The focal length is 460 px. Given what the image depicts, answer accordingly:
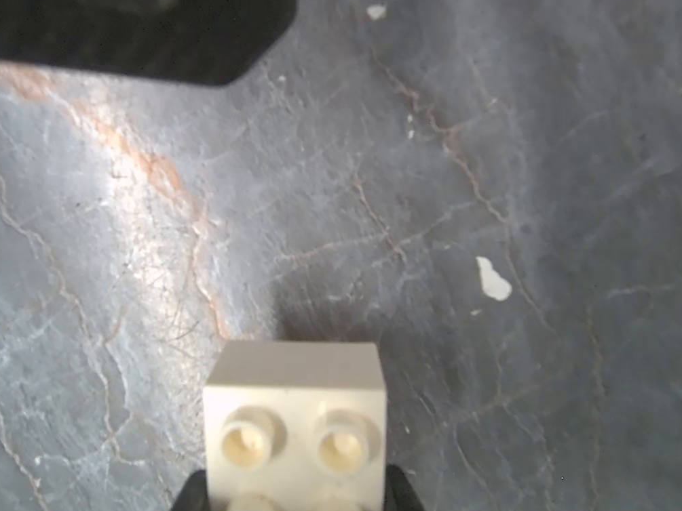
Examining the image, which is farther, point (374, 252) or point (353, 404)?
point (374, 252)

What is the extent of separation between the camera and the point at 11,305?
0.113 m

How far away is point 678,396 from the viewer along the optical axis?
0.122m

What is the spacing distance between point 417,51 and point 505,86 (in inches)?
0.82

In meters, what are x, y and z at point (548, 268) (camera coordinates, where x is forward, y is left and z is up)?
(0.114, -0.048, -0.002)

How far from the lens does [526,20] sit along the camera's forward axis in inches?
4.01

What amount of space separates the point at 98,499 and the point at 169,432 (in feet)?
0.099

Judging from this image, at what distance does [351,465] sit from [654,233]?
8.7 cm

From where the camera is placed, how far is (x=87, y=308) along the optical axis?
114mm

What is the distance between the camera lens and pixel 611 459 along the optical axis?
126 mm

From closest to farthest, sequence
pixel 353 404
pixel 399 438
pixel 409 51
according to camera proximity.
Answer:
1. pixel 353 404
2. pixel 409 51
3. pixel 399 438

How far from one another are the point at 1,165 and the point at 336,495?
0.346 ft

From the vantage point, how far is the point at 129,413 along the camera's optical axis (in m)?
0.120

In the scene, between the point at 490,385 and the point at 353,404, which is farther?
the point at 490,385

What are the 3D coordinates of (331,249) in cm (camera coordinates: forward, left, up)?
(11.2, 0.3, 0.1)

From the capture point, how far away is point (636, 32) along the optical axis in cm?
10.3

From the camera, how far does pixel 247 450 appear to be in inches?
3.10

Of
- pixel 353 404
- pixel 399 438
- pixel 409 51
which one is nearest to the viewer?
pixel 353 404

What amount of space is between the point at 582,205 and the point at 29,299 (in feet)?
0.456

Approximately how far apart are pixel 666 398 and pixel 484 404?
0.043 meters

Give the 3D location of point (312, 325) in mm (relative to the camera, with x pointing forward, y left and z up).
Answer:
(116, 8, -16)

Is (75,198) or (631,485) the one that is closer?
(75,198)

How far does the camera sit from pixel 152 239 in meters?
0.110
